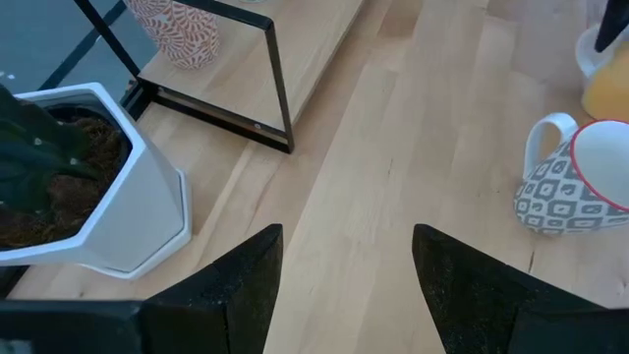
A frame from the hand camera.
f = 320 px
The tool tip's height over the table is 8.8 inches.
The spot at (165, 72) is 1.8 inches above the table.
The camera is 13.0 inches above the table.
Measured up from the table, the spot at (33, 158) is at 6.4 inches.
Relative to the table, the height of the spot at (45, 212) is 5.1 inches.
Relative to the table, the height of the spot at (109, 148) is 5.1 inches.
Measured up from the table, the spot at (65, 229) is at 4.8 inches.
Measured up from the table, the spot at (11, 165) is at 6.4 inches.
